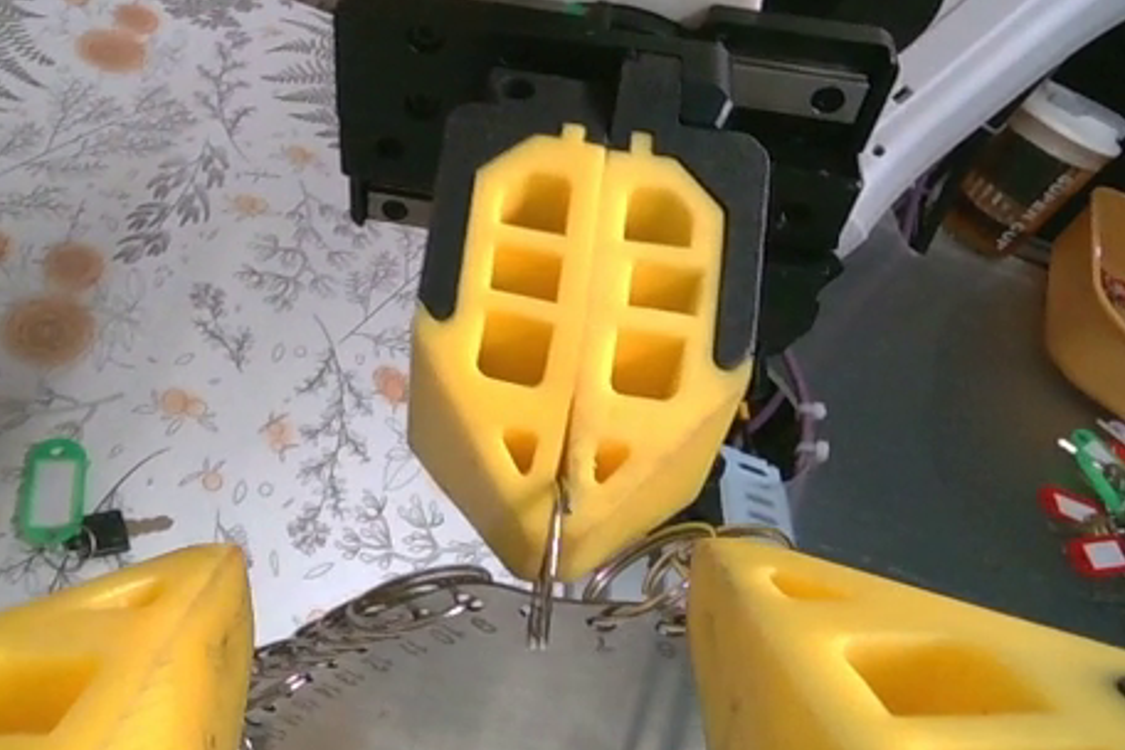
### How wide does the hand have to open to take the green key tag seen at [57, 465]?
2.3 centimeters

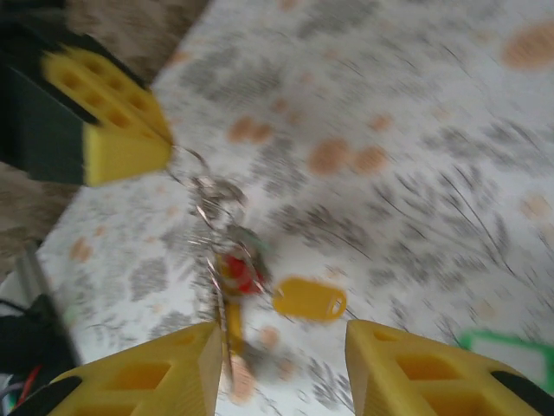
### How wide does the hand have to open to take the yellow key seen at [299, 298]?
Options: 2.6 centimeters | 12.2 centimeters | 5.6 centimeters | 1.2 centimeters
2.6 centimeters

